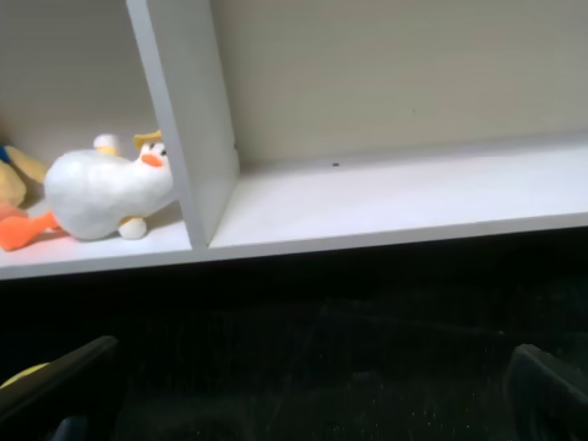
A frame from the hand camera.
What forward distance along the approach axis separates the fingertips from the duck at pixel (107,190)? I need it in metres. I'd say 0.216 metres.
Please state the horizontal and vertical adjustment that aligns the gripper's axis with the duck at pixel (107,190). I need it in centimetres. It's 17.0 centimetres to the left and 5.3 centimetres down in the gripper's frame.
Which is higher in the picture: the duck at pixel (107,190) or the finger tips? In the picture, the duck at pixel (107,190) appears higher than the finger tips.
